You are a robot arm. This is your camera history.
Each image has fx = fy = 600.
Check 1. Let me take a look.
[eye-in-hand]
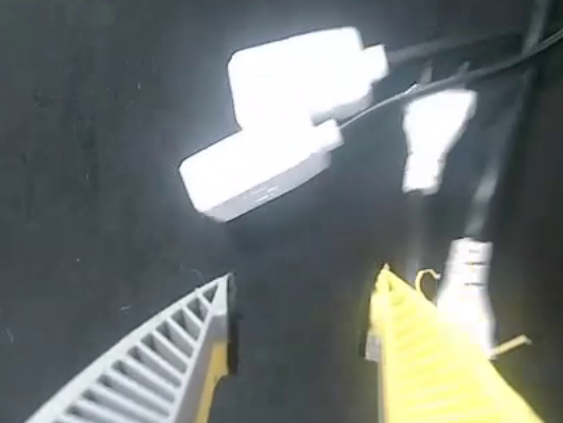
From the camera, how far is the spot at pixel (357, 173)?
21.7 cm
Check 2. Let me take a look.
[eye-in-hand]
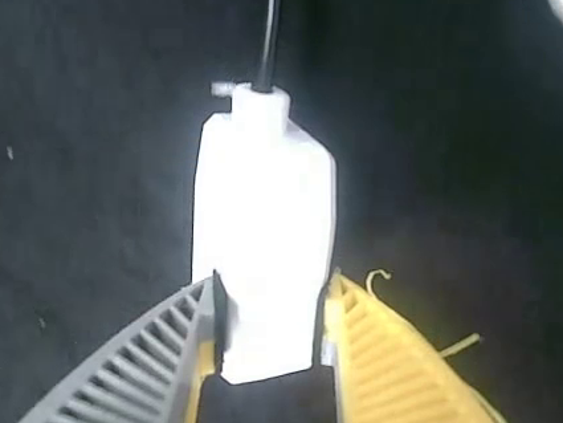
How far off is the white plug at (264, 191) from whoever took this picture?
11.1 cm
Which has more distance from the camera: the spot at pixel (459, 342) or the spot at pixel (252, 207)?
the spot at pixel (459, 342)
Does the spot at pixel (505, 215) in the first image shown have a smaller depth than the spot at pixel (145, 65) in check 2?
no
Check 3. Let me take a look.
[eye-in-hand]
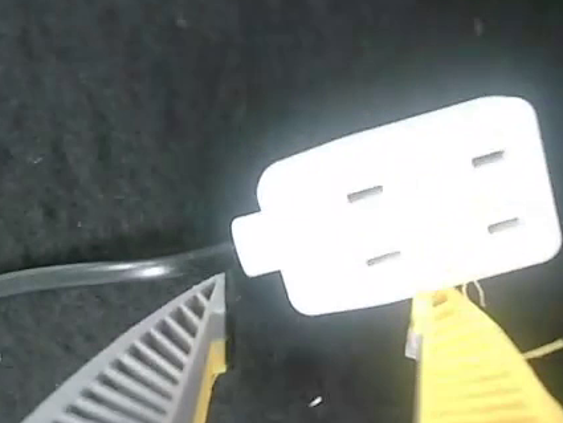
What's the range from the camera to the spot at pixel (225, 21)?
12.1 cm
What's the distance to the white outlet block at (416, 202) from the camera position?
10.3 cm
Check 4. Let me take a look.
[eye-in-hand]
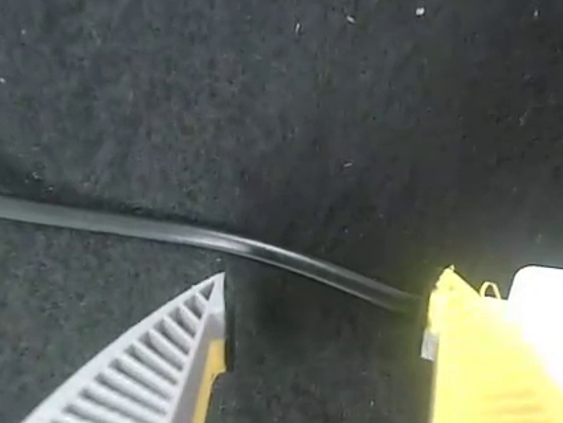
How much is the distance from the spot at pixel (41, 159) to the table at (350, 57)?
7.0 cm
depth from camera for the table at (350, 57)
13.0 cm
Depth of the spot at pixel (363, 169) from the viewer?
13.3 cm
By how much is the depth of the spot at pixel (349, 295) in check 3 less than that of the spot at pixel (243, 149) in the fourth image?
2.2 cm
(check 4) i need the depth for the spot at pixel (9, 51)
12.8 cm
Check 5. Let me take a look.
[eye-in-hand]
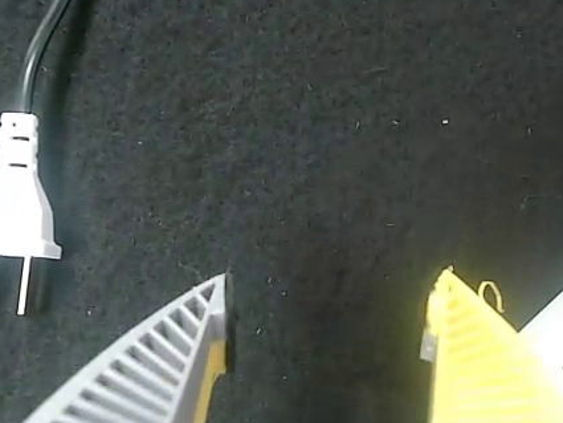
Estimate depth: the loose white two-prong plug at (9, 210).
15.4 cm
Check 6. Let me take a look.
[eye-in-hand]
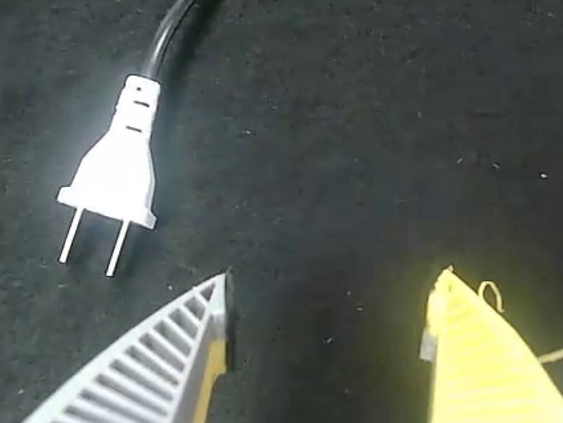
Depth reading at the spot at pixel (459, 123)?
18.0 cm
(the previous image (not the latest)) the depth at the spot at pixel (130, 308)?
16.3 cm
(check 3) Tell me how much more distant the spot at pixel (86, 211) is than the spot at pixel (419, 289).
2.4 cm
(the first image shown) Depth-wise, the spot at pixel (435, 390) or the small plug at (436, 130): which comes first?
the spot at pixel (435, 390)
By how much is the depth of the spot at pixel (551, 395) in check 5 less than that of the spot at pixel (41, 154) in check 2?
3.6 cm
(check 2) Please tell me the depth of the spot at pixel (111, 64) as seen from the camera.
12.1 cm
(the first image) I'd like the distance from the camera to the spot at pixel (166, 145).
23.9 cm
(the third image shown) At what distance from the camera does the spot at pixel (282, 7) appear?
12.0 cm
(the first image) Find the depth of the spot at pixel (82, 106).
25.2 cm
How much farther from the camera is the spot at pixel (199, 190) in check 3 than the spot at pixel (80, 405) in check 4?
3.9 cm
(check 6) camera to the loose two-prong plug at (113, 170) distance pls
15.5 cm
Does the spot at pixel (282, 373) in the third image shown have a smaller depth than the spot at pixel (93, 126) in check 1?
yes
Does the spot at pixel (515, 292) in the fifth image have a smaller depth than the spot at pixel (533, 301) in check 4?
no
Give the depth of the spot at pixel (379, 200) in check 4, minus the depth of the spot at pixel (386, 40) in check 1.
-8.7 cm
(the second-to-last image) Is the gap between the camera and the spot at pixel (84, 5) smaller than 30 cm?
yes
